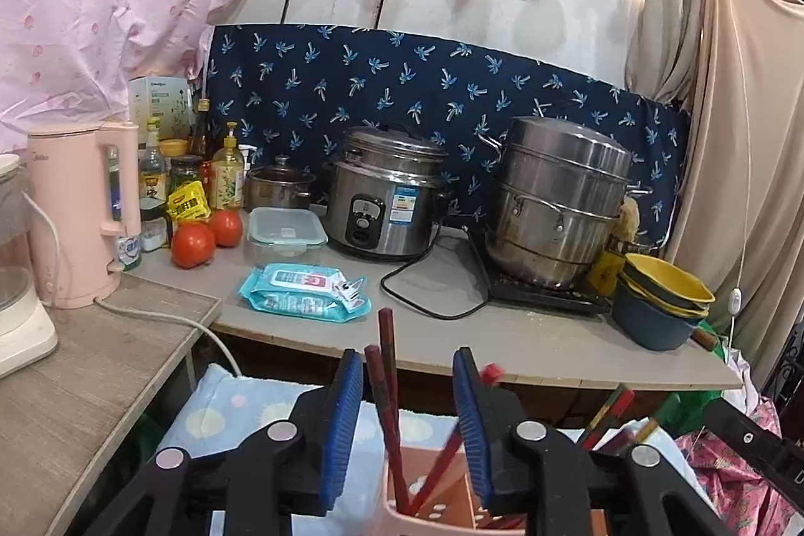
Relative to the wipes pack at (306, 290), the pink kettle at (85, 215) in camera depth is closer.
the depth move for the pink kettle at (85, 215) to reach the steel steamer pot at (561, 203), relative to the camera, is farther
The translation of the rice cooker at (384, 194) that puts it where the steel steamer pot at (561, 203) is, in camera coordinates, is 33.0 cm right, 2.4 cm down and 7.7 cm back.
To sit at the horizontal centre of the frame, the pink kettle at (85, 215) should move right.
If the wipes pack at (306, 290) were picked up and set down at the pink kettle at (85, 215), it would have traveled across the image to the left.
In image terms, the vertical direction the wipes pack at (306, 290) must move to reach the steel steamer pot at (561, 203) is up.
